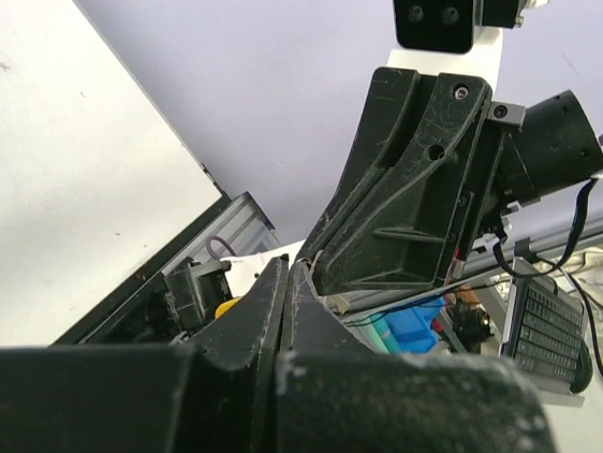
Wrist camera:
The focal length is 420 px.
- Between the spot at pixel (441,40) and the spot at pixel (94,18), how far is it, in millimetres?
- around 734 mm
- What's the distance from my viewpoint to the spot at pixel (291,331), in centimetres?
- around 8.5 cm
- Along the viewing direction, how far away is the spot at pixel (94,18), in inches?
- around 29.0 in
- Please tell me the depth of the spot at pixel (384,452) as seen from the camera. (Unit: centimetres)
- around 3.0 cm
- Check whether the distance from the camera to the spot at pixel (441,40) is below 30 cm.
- yes
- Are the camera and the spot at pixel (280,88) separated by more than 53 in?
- no
